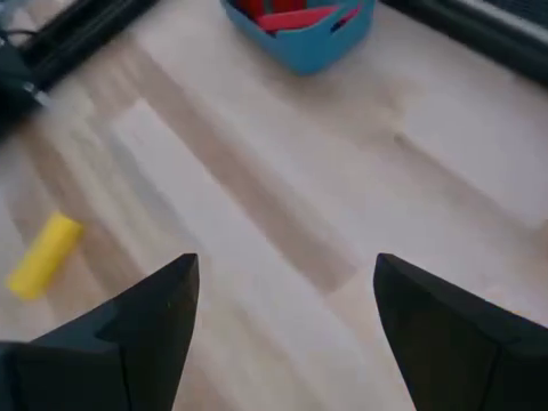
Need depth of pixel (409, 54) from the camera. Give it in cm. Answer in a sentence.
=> I'd estimate 32.1 cm.
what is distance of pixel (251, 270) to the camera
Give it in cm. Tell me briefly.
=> About 27.7 cm.
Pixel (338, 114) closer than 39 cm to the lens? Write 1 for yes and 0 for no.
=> 1
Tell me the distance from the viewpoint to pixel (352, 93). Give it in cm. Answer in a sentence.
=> Its depth is about 31.9 cm.
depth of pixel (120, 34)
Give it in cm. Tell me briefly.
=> About 41.9 cm.
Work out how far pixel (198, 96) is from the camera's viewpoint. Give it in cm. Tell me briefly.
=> Roughly 35.6 cm from the viewpoint.
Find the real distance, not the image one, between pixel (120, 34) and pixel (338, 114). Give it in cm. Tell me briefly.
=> ~28.3 cm
